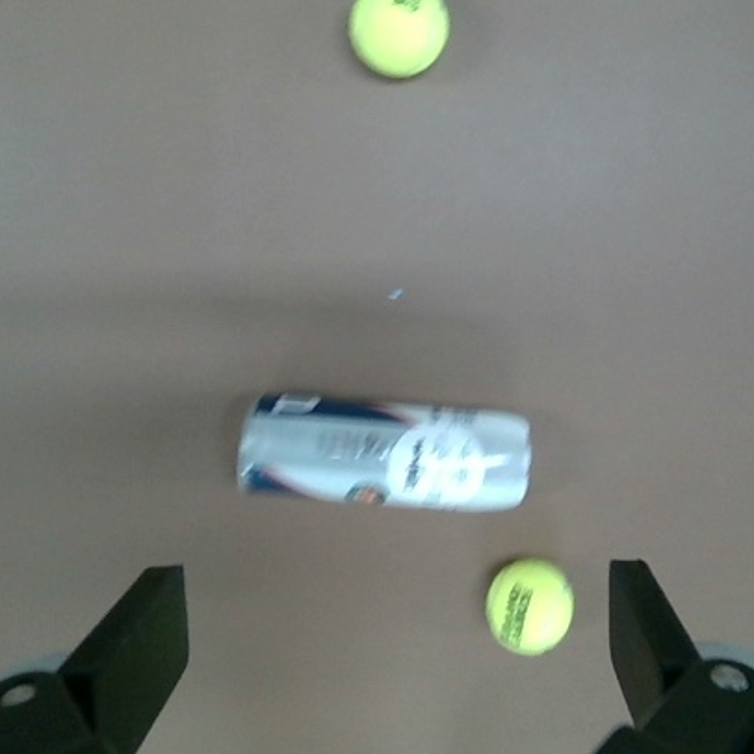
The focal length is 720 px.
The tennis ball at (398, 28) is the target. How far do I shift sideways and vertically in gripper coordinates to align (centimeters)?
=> Left 1.9 cm, up 21.5 cm.
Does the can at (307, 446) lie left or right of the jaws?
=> Left.
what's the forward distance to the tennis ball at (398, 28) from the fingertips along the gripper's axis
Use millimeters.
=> 358 mm.
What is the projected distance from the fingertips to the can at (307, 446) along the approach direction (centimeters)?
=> 35.0 cm.
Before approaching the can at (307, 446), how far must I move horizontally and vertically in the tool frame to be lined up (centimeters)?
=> Left 8.6 cm, down 7.9 cm.
